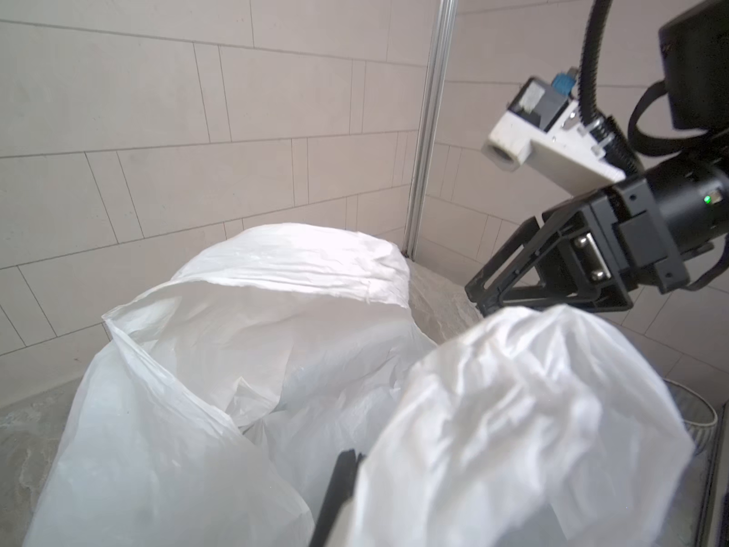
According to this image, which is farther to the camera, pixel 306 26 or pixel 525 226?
pixel 306 26

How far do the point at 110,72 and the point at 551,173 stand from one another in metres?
0.549

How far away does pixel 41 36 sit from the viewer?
0.362m

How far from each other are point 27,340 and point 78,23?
0.429 metres

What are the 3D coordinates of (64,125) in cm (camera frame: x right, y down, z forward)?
(-40.2, -18.5, 40.0)

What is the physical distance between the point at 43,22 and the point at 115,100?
9.0 cm

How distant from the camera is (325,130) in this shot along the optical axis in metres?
0.676

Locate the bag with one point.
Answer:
[258, 332]

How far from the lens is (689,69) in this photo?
201 mm

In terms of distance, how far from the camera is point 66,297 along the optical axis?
465 mm

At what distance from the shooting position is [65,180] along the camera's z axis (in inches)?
16.51

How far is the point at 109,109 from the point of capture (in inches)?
16.76

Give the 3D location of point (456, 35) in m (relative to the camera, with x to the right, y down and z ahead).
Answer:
(0.211, -0.512, 0.744)

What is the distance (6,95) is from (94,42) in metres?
0.119

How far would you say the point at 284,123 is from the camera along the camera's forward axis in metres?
0.607

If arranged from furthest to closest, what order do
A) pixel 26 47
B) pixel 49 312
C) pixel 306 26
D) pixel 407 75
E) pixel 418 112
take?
pixel 418 112
pixel 407 75
pixel 306 26
pixel 49 312
pixel 26 47

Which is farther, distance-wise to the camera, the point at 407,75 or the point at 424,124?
the point at 424,124

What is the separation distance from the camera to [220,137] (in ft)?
1.764
